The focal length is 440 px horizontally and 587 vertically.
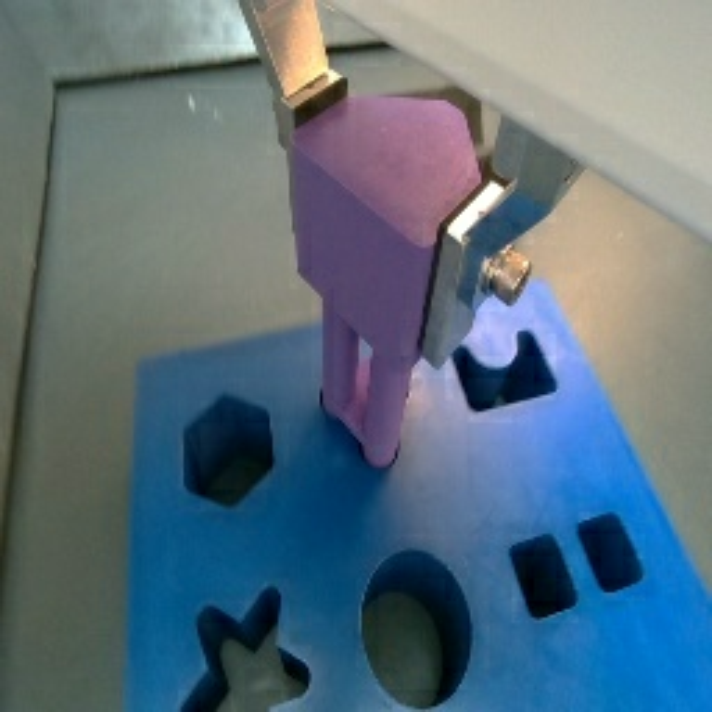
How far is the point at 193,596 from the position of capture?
0.538ft

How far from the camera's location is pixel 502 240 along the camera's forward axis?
105 mm

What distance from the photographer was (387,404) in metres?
0.16

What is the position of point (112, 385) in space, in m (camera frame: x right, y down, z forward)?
(-0.140, 0.012, 0.258)

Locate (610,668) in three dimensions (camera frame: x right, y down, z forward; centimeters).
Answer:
(9.7, 8.6, 16.0)

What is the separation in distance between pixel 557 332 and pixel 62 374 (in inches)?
11.26

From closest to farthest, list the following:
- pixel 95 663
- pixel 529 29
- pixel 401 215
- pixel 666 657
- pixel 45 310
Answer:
1. pixel 529 29
2. pixel 401 215
3. pixel 666 657
4. pixel 95 663
5. pixel 45 310

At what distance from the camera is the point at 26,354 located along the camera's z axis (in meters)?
0.26

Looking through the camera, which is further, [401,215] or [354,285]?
[354,285]

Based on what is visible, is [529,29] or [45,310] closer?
[529,29]

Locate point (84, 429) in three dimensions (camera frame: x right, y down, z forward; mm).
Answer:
(-149, 30, 245)

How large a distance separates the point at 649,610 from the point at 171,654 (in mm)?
183

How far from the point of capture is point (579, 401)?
0.21m

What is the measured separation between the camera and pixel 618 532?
187 mm

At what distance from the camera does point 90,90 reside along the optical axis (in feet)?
1.30

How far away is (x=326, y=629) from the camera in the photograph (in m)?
0.16

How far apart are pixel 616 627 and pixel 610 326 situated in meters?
0.19

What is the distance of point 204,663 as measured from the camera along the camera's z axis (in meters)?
0.15

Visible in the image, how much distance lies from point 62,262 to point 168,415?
0.17 meters

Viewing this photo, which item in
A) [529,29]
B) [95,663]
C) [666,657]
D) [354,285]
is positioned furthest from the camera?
[95,663]

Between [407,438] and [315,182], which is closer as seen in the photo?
[315,182]

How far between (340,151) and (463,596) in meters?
0.13

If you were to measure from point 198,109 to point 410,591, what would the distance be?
1.162ft
